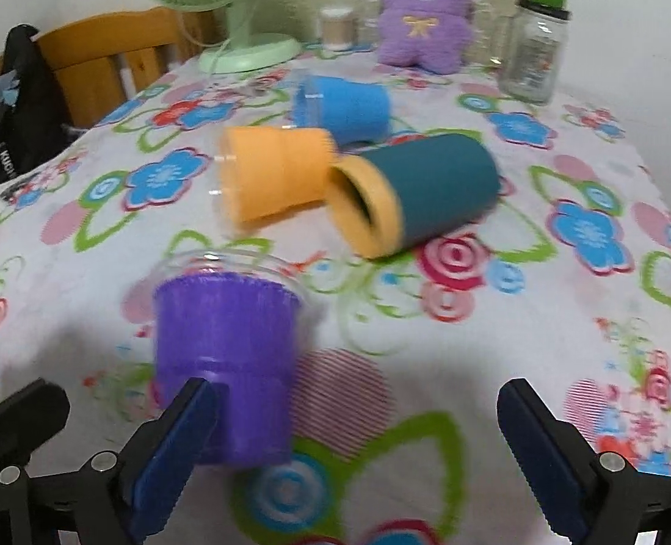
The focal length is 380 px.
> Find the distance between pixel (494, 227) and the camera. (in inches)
9.9 inches
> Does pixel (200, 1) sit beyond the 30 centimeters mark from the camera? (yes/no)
yes
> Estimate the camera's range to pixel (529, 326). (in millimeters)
198 millimeters
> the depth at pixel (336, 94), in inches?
10.8 inches
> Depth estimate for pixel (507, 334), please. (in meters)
0.195 meters
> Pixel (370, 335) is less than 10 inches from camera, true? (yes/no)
yes
